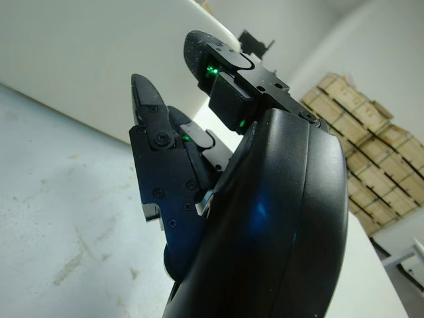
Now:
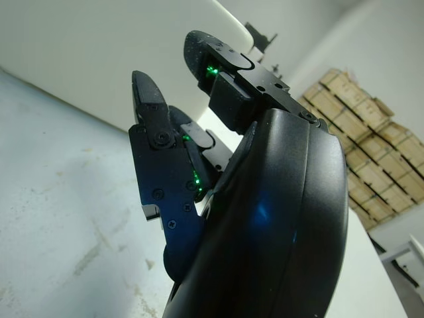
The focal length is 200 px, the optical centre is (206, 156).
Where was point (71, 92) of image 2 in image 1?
[59, 99]
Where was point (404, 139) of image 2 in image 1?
[404, 141]
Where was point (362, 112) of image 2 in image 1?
[361, 116]
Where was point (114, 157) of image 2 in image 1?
[103, 164]
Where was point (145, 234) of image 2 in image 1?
[131, 243]
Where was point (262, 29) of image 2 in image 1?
[259, 36]
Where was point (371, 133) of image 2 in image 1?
[371, 136]
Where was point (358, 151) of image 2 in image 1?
[358, 154]
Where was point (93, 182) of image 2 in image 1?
[78, 189]
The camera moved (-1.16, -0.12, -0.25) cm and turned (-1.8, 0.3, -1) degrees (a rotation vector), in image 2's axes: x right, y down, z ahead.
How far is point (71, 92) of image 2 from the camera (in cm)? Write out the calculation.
In image 1: (59, 99)
Lens distortion: small
With the camera's turn undone = (59, 99) rotated by (1.8, -0.3, 1) degrees = (57, 89)
Parallax in x = 57 − 71 = -14 px
Pixels from centre = 57 − 206 = -149 px
Depth = (focal length × move right − pixels from centre × move ahead) / parallax = (200 × (-1.16) − (-149) × (-0.25)) / (-14) = (-232 − 37.25) / (-14) = -269.25 / (-14) = 19.2 cm
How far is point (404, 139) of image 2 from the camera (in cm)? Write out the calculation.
In image 1: (404, 141)
Lens distortion: too large to triangulate
Estimated depth ≈ 230.7 cm
